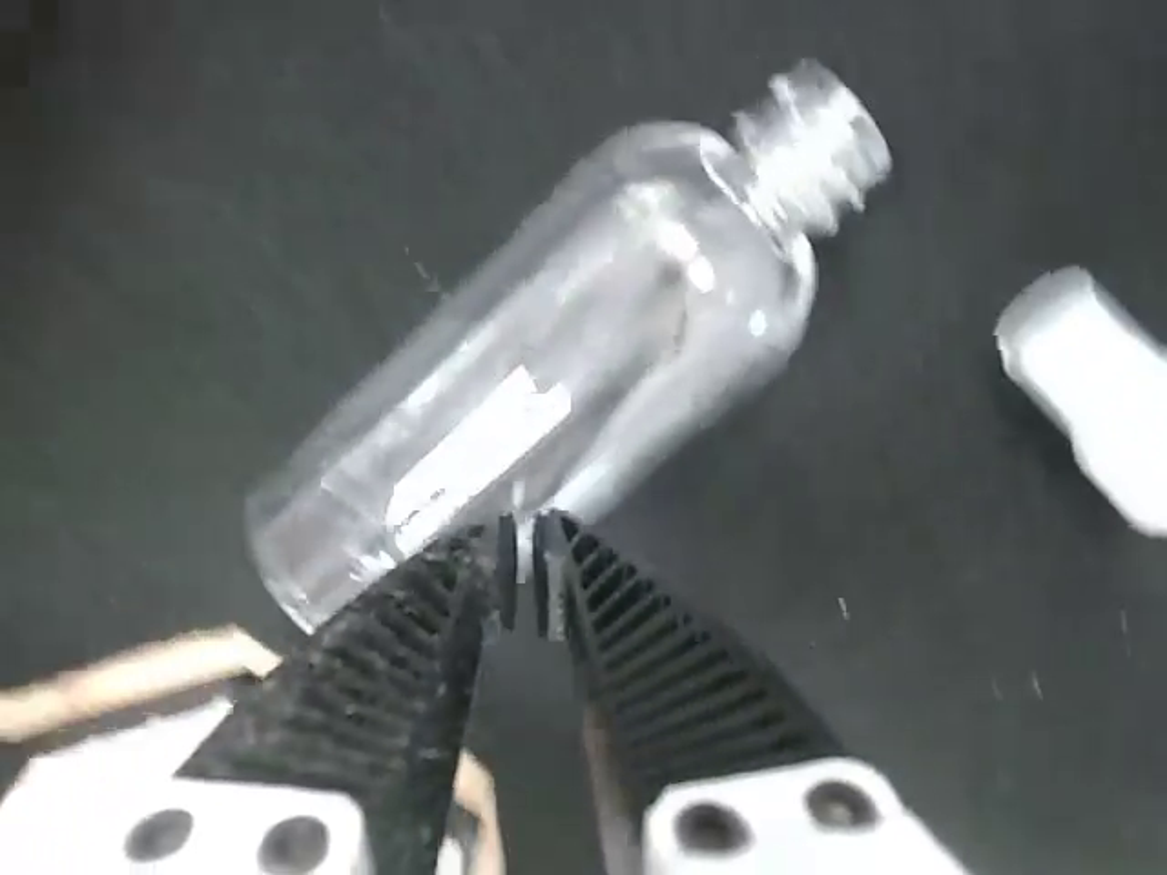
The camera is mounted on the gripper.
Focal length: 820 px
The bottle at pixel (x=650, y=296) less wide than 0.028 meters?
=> No
